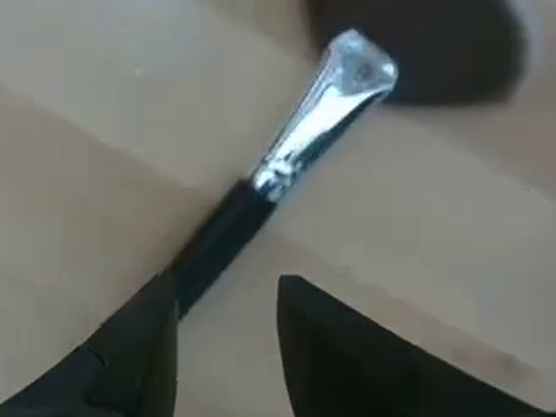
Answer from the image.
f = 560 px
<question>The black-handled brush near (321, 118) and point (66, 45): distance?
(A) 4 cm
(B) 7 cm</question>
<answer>B</answer>
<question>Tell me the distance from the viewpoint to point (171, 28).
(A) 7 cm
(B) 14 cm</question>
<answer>B</answer>
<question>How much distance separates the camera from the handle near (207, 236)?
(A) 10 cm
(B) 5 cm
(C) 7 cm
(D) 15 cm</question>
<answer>D</answer>
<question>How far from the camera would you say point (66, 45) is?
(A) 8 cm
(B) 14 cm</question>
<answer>B</answer>
